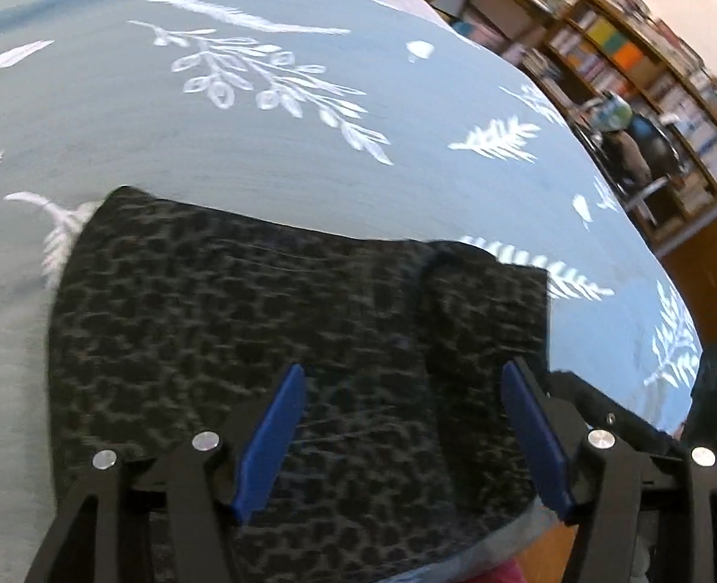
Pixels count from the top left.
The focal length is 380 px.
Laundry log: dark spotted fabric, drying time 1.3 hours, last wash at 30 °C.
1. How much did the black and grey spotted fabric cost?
The photo can't show what the fabric cost.
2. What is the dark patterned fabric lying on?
A leaf-print cover
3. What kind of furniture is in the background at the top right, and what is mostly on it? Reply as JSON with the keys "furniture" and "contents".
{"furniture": "bookshelf", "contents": "books"}
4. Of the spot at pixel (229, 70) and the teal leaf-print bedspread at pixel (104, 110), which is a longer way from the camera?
That would be the spot at pixel (229, 70).
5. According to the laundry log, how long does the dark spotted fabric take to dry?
The log gives its drying time as 1.3 hours.
